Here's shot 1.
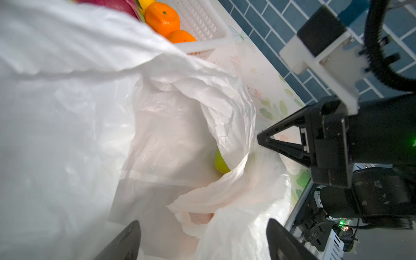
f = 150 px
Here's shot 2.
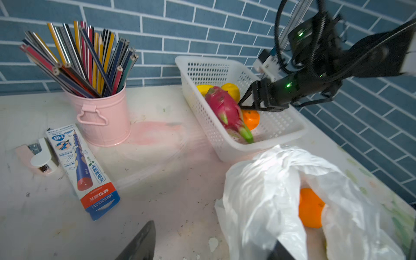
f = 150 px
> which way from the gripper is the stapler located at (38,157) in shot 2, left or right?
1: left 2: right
1
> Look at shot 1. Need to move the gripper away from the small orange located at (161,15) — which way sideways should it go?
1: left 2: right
2
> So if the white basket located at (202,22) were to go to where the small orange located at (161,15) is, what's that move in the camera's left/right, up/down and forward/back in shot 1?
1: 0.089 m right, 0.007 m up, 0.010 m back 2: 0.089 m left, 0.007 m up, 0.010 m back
2
